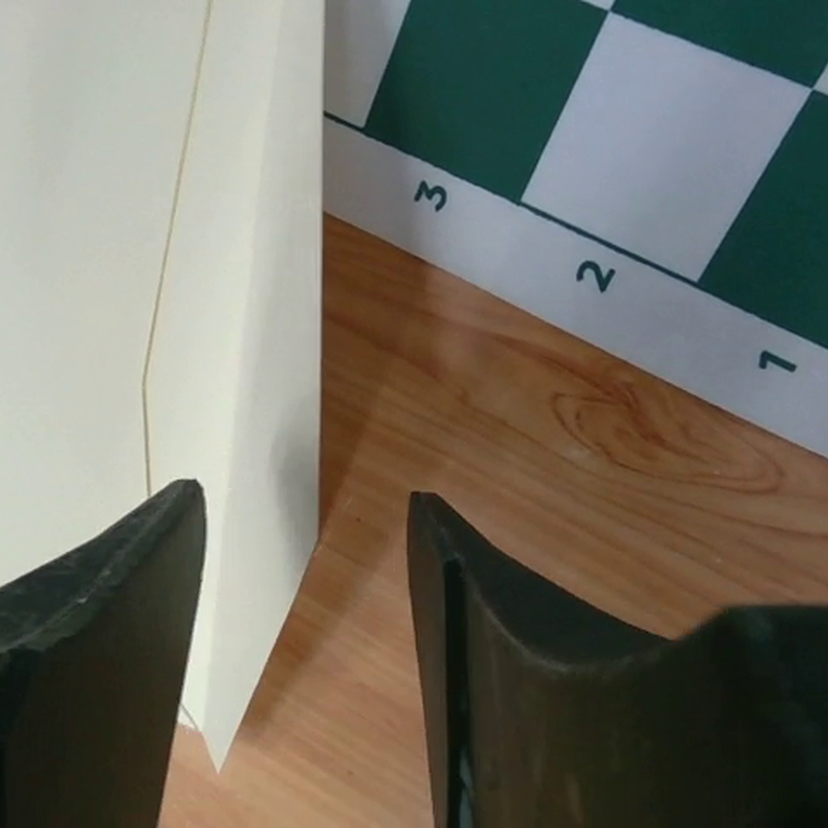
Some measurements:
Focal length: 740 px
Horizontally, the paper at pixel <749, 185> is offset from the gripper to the right.
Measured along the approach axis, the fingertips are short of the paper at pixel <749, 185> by 3.4 centimetres.
